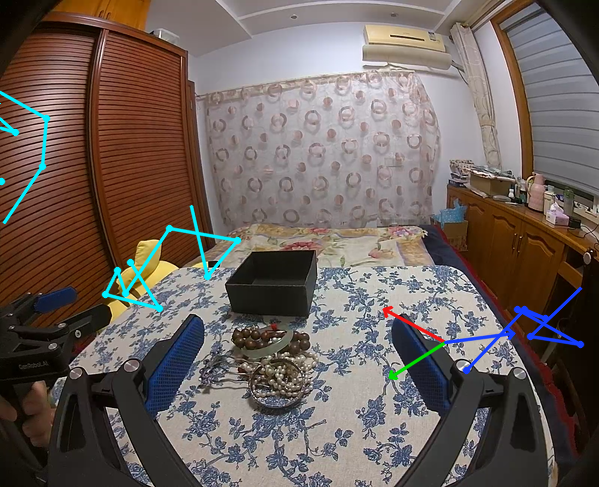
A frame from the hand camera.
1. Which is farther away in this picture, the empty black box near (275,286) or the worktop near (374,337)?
The empty black box.
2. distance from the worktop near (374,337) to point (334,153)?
Approx. 202 centimetres.
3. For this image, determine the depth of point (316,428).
Approx. 18 centimetres.
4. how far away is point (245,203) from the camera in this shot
Approx. 233 centimetres.
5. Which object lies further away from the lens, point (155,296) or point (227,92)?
Point (227,92).
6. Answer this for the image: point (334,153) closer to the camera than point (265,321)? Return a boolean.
False
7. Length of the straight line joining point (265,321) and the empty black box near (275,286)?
Approx. 6 centimetres.
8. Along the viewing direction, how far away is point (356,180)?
Approx. 205 centimetres.
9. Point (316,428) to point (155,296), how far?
Approx. 43 centimetres.
